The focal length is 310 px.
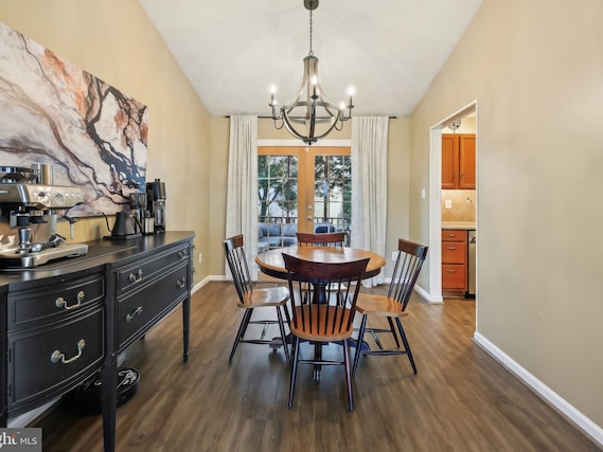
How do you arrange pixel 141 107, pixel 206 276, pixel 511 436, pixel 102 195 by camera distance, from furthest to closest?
1. pixel 206 276
2. pixel 141 107
3. pixel 102 195
4. pixel 511 436

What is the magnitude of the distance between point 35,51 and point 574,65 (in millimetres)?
2876

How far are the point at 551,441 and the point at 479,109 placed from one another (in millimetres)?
2371

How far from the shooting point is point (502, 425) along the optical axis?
63.8 inches

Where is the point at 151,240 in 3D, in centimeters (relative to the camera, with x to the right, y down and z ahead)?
(-99, 10, 207)

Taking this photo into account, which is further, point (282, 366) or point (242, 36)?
point (242, 36)

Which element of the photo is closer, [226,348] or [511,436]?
[511,436]

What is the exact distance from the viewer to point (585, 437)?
1532 millimetres

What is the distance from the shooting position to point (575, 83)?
5.46 ft

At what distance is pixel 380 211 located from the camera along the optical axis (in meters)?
4.42

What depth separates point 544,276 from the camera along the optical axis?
1905 mm

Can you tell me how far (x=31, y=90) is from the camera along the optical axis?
1.62 metres

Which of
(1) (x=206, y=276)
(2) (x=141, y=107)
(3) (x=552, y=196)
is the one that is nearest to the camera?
(3) (x=552, y=196)

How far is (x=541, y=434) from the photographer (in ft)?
5.10

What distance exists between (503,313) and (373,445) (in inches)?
58.4

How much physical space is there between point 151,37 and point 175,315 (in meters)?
2.69

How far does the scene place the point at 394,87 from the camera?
382 cm

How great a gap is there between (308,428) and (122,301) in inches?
44.2

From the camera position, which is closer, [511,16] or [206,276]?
[511,16]

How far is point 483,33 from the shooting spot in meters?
2.57

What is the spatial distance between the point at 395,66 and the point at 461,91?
88cm

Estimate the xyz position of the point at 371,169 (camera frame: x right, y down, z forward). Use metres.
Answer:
(1.01, -0.80, 4.41)

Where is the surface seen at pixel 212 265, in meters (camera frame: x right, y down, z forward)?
(-1.32, 0.59, 4.64)
